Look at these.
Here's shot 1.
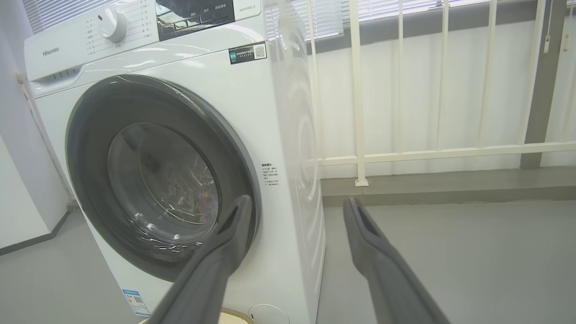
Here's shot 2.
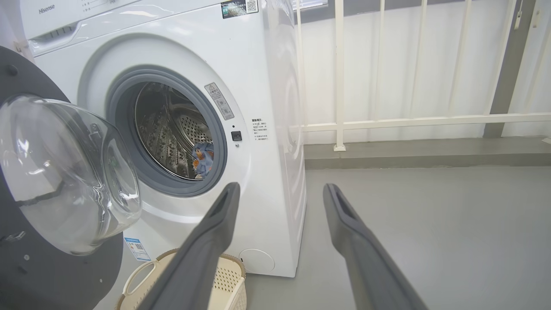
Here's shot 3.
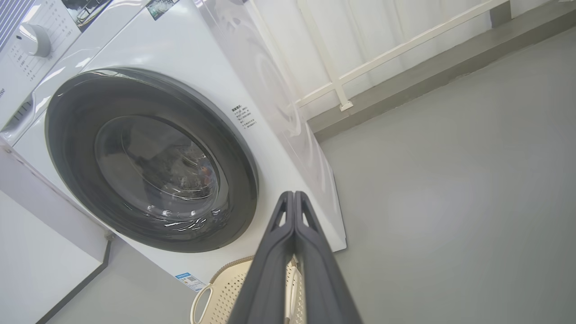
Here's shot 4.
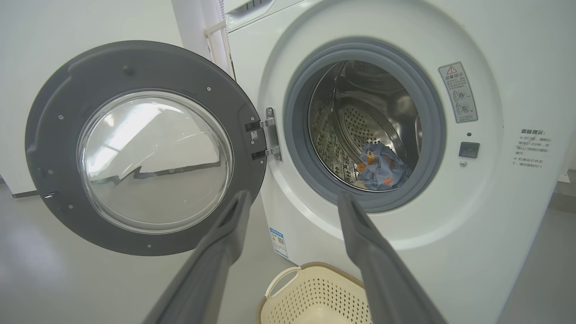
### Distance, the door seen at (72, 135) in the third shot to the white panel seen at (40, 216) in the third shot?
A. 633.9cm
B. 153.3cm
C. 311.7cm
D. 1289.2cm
B

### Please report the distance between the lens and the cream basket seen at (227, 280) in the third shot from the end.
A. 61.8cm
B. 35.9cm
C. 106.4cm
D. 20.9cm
A

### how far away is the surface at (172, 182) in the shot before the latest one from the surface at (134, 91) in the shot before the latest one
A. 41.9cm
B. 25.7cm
B

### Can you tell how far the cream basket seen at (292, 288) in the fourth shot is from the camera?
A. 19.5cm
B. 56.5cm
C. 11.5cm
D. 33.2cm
B

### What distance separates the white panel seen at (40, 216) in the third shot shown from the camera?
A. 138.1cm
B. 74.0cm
A

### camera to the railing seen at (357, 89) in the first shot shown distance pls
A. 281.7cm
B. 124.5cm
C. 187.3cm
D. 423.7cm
B

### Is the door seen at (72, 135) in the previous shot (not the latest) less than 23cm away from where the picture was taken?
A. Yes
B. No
B

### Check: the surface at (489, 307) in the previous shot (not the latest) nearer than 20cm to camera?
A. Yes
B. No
B

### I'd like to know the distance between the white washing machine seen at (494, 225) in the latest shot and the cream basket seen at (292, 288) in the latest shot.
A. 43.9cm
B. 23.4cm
A

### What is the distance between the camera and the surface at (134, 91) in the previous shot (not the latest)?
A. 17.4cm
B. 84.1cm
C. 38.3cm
C

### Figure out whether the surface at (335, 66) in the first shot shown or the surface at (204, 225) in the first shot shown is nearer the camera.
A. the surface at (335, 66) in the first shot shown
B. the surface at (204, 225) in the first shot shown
B

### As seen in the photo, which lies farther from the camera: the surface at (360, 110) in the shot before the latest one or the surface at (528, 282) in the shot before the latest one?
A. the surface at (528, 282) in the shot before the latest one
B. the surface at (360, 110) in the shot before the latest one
B

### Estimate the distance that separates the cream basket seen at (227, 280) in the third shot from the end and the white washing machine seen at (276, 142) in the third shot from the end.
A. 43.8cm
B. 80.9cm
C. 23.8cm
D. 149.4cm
A

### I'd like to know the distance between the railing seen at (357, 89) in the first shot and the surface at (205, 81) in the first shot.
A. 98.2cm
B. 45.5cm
A

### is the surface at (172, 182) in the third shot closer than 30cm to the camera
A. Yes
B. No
B

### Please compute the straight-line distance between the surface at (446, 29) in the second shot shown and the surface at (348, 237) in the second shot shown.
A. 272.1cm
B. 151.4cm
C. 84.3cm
B

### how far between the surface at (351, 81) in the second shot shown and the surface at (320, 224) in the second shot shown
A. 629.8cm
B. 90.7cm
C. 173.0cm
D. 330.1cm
B

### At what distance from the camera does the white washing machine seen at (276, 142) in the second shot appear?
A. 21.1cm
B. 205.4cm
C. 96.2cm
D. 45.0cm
D

